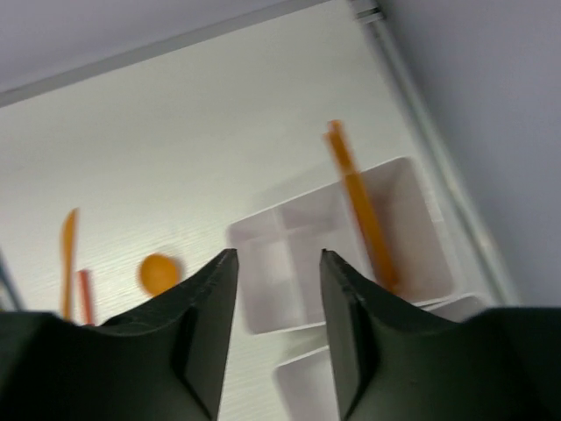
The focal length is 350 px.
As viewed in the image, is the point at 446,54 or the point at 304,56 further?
the point at 304,56

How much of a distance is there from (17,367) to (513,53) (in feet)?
1.175

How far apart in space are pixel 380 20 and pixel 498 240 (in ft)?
0.991

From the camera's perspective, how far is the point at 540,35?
0.252m

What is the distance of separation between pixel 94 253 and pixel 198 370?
13.08 inches

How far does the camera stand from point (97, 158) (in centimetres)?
39.6

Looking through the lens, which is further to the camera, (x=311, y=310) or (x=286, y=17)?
(x=286, y=17)

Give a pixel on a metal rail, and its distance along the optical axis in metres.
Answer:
(438,149), 0.384 metres

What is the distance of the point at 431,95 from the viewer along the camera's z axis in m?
0.412

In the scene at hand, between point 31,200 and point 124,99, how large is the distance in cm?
15.7

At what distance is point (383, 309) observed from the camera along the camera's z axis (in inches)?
3.22

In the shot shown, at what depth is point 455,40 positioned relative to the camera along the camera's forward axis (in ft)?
1.125

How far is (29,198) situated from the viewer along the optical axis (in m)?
0.391

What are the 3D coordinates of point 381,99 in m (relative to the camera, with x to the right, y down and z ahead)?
(0.117, -0.123, 0.387)

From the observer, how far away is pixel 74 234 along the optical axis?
1.231 ft

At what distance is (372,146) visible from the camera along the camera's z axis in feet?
1.225

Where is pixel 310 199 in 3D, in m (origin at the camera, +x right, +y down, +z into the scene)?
(0.026, -0.008, 0.274)

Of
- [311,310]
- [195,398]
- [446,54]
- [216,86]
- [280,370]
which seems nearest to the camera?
[195,398]
